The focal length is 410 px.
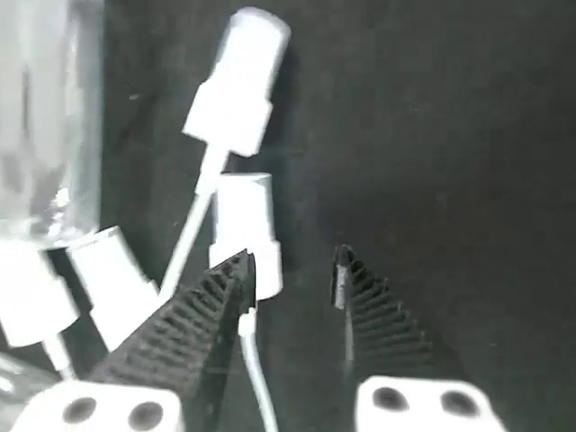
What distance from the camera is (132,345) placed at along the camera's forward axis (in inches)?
3.64

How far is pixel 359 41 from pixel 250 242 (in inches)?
2.95

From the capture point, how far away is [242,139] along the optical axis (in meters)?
0.132

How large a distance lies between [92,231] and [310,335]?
8.9cm

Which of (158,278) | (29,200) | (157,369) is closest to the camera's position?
(157,369)

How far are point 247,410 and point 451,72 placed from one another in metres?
0.146

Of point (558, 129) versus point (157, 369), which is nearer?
point (157, 369)

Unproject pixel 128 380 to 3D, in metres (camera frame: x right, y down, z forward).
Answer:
(-0.031, 0.035, 0.083)

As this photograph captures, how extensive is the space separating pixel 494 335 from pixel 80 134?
160mm

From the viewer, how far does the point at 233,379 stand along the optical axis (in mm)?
161

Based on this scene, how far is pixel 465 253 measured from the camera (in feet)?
0.475

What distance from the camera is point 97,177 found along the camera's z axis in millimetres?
143

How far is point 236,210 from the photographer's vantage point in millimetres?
134

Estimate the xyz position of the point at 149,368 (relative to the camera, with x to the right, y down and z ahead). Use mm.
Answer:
(-28, 33, 86)

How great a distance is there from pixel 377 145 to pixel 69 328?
138mm

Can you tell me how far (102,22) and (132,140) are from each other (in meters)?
0.039

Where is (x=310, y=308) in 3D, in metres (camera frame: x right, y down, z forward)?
(0.010, 0.037, 0.153)

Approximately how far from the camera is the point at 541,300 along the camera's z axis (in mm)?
146

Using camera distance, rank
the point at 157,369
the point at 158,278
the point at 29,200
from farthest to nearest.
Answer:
1. the point at 158,278
2. the point at 29,200
3. the point at 157,369

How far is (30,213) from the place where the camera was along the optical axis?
12.5cm

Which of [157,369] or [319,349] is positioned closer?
[157,369]

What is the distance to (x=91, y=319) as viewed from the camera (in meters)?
0.161

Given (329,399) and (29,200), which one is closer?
(29,200)
